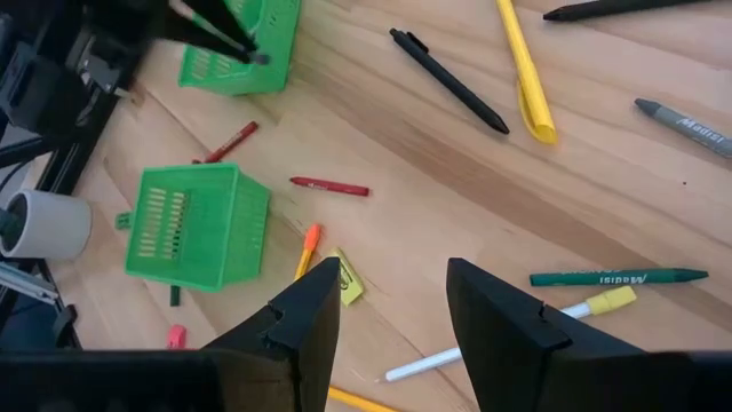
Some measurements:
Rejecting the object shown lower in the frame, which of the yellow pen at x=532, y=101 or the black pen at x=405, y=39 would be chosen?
the black pen
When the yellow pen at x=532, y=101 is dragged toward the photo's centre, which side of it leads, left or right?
left
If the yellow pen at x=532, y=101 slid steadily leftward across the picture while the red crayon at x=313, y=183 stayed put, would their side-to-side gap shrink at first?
yes
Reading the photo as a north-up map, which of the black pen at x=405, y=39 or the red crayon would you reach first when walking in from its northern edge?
the black pen
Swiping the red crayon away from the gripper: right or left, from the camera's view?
left
